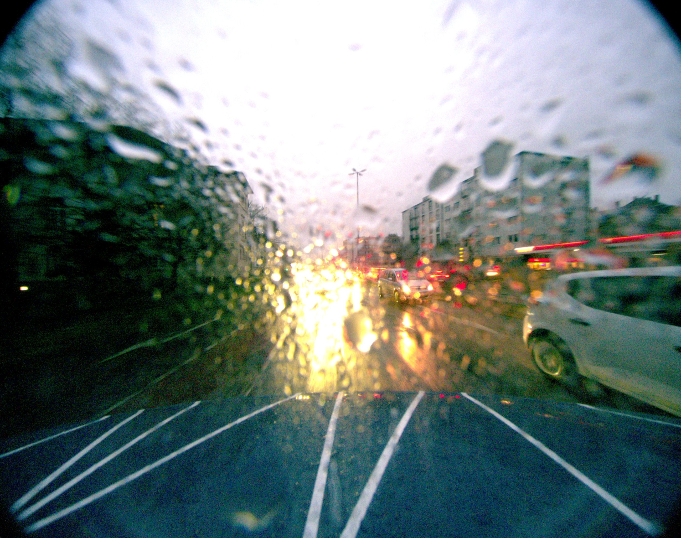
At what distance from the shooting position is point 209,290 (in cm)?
1999

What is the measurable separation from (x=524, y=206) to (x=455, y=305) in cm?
3459

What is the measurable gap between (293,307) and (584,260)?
4794 centimetres

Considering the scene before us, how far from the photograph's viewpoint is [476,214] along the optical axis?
4313 centimetres

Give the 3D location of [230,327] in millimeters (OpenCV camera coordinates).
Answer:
(-3534, 1783, 7592)

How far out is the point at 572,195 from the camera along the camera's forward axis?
36653 millimetres

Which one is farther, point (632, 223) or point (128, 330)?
point (632, 223)

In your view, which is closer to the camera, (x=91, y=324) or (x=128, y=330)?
(x=128, y=330)

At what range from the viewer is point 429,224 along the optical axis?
57297 millimetres

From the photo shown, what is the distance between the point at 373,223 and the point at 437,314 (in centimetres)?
2312

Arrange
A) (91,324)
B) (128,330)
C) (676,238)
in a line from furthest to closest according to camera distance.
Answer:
(676,238), (91,324), (128,330)

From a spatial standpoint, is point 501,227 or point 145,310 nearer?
point 145,310

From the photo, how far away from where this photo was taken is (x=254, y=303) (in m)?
13.7

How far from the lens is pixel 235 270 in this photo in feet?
89.4

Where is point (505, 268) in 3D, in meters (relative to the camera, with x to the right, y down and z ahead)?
(23.23, -0.51, 34.04)

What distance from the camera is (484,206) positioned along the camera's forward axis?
4147 cm

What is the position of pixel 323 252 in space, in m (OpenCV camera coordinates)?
(-1.04, -1.13, 13.78)

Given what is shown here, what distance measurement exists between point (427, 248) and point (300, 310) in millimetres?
53599

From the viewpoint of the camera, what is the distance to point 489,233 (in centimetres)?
4063

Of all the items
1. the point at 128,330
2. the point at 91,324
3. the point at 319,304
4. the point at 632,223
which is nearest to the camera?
the point at 128,330

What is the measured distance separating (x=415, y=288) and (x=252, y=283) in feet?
87.5

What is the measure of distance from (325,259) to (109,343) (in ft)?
31.2

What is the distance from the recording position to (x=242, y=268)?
2920cm
